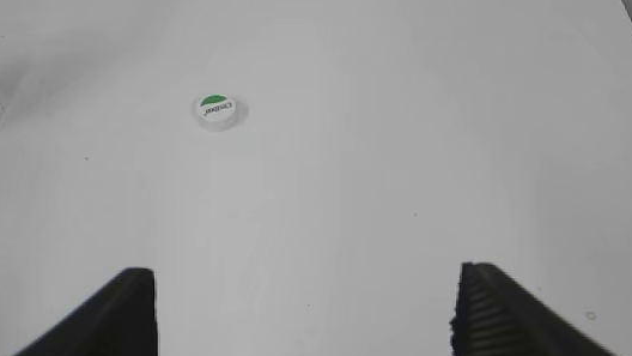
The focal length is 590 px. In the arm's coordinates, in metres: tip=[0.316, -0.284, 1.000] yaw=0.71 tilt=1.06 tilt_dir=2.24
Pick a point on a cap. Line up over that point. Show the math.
Cap: at (217, 110)
Where the gripper would land: below the picture
Gap right in the picture ≈ -0.047 m
Gap up in the picture ≈ 0.263 m
Picture right, in the arm's axes = (cos(yaw), sin(yaw)) = (cos(0.71), sin(0.71)) = (0.758, 0.652)
Picture up, in the arm's axes = (-sin(yaw), cos(yaw)) = (-0.652, 0.758)
Move = gap right × picture right + gap up × picture up = -0.047 × (0.758, 0.652) + 0.263 × (-0.652, 0.758) = (-0.207, 0.169) m
Goal = tip + move = (0.316, -0.284) + (-0.207, 0.169) = (0.109, -0.115) m
Length of the move = √((-0.207)² + 0.169²) = 0.267 m
Lined up before the move (within 0.02 m)? 0.267 ≥ 0.02, so no
